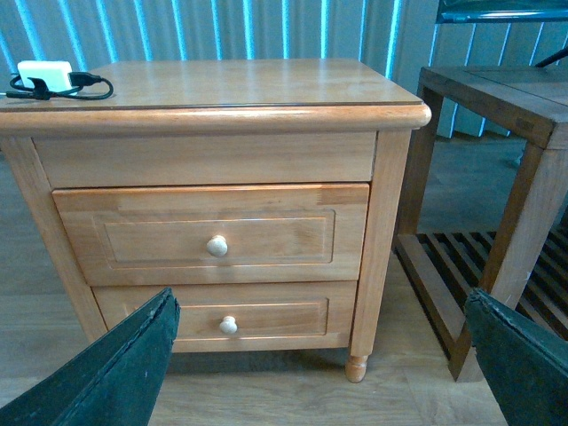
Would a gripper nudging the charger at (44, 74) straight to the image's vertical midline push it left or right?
right
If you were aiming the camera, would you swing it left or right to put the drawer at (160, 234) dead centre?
left
